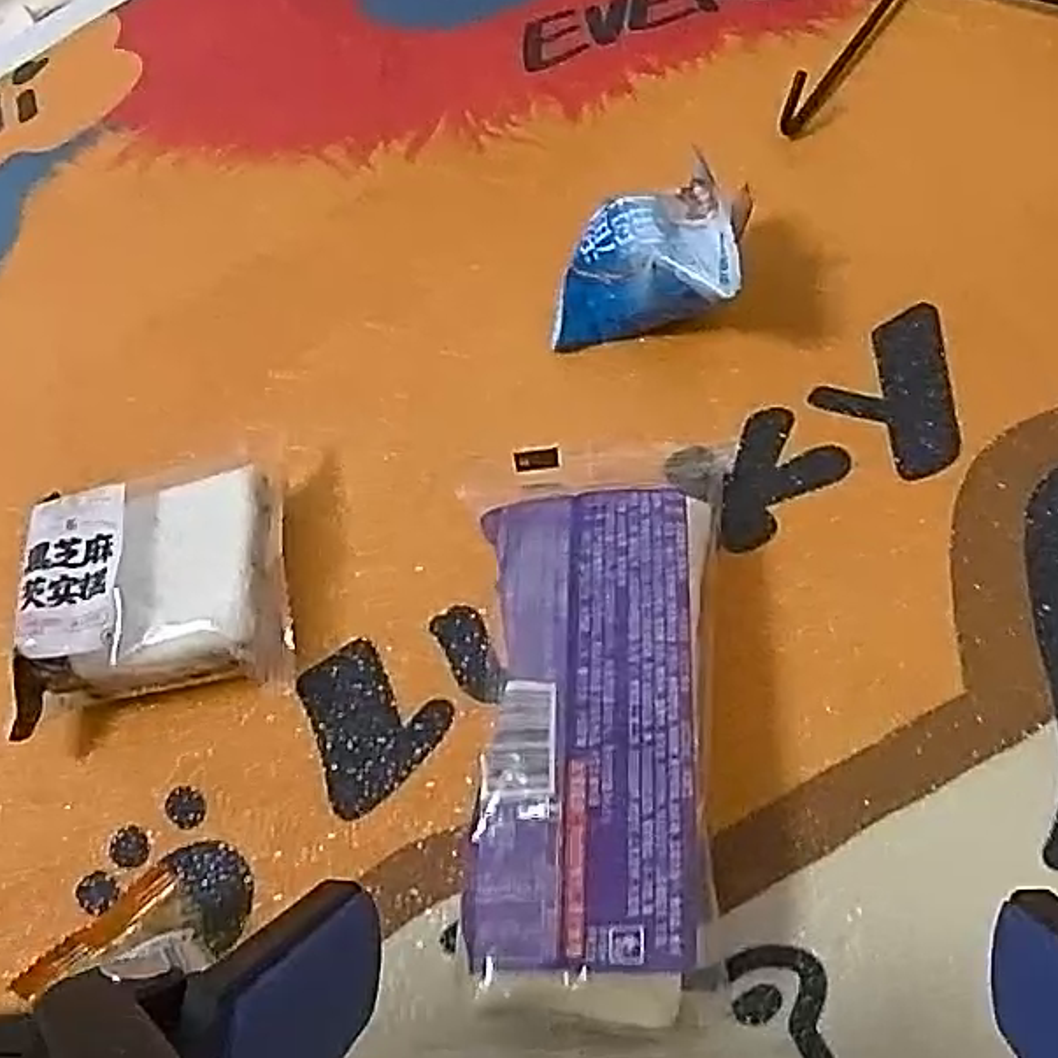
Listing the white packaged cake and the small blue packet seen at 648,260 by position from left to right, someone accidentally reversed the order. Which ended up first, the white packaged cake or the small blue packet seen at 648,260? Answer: The small blue packet.
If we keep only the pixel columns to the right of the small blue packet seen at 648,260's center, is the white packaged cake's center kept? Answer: No.
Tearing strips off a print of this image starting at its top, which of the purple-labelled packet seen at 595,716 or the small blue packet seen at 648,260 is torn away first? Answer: The small blue packet.
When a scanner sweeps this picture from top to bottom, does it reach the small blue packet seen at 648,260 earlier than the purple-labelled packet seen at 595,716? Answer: Yes.
